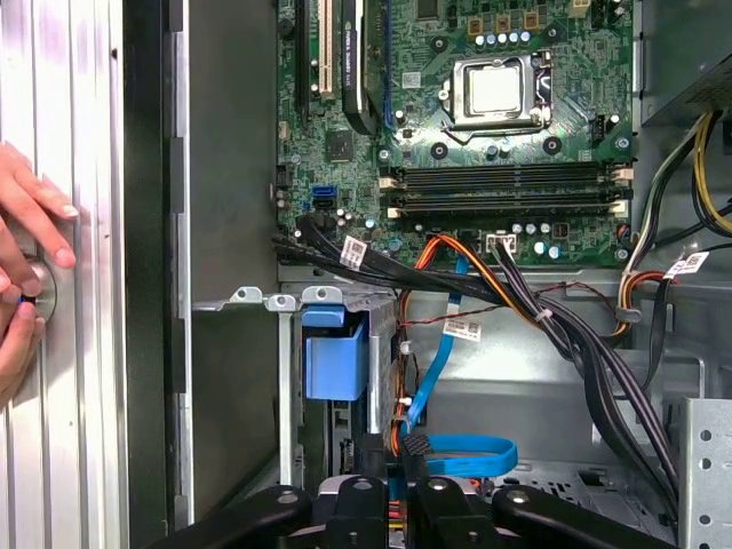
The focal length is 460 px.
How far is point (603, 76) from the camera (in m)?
0.298
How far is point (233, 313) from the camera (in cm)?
27.9
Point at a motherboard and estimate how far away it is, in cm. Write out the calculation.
Pixel: (469, 119)
Opposite edges: (278, 129), (632, 133)
Apparent size = sqrt((632 - 278)**2 + (133 - 129)**2) = 354 px
Physical size ~ 24.5 cm
Depth = focal length * physical size / apparent size = 460 * 24.5 / 354 = 31.8 cm
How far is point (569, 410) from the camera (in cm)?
32.3
